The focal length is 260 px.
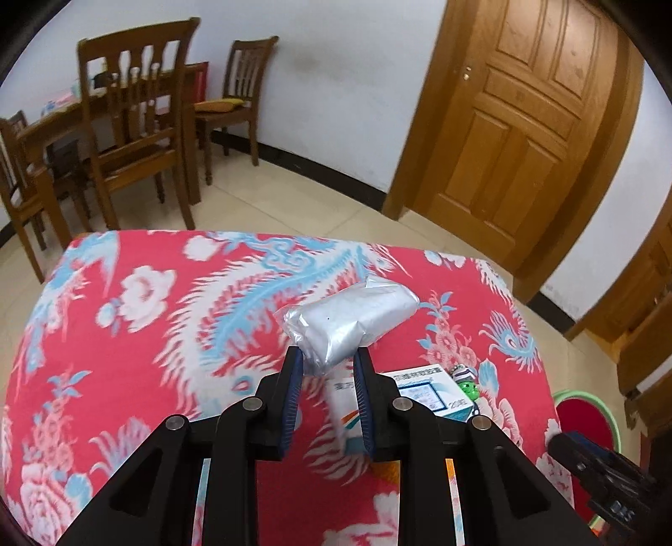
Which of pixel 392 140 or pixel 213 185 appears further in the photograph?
pixel 213 185

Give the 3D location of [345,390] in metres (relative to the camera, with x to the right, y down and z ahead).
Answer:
(0.010, 0.065, 0.155)

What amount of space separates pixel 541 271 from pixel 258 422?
1451 millimetres

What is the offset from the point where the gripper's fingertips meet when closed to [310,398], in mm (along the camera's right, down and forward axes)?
(-14, 42, 38)

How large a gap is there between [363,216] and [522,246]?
96.3 cm

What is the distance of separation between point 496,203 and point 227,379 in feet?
4.950

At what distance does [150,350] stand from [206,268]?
95mm

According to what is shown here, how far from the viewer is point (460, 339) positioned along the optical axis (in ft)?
0.745

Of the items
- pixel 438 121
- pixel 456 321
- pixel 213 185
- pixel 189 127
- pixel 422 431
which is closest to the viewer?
pixel 422 431

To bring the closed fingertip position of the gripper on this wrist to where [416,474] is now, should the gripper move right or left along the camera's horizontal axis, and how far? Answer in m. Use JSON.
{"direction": "right", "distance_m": 0.020}

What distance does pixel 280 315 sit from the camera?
8.26 inches

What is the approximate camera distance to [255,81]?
1.156m

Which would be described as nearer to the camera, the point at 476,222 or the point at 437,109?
the point at 437,109

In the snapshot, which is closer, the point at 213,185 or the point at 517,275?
the point at 517,275

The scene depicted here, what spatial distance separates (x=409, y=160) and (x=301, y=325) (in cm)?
127.6

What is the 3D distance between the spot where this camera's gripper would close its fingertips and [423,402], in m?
0.071

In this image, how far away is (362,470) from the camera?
139 mm

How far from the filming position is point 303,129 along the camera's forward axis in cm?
137.3

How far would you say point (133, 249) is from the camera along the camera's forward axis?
223 mm

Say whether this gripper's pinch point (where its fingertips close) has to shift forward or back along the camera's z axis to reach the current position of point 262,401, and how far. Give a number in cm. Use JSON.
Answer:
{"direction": "back", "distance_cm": 5.5}

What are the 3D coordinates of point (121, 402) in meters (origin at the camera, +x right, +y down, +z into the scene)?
(-0.151, 0.084, 0.128)

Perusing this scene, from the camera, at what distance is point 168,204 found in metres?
1.206

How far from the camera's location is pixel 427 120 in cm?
97.1

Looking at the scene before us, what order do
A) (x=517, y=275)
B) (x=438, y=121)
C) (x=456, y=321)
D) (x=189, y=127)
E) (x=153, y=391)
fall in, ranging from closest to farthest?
1. (x=153, y=391)
2. (x=456, y=321)
3. (x=189, y=127)
4. (x=438, y=121)
5. (x=517, y=275)

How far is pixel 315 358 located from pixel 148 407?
132 millimetres

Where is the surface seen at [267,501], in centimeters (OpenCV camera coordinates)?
(-3.8, 13.0, 11.5)

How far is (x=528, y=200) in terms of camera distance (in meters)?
1.037
